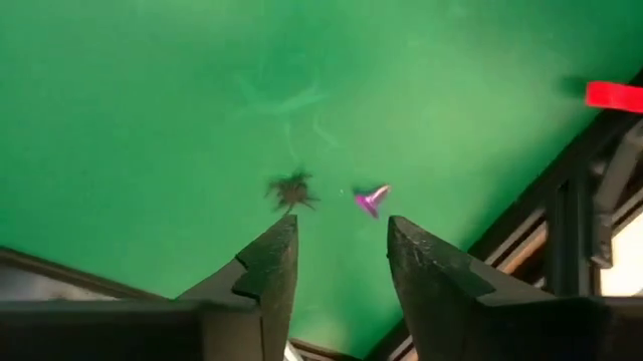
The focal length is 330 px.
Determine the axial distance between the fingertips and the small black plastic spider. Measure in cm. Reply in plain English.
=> Projected onto the approach axis, the distance from the fingertips to the small black plastic spider comes to 9.4 centimeters.
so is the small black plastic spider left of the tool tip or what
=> Yes
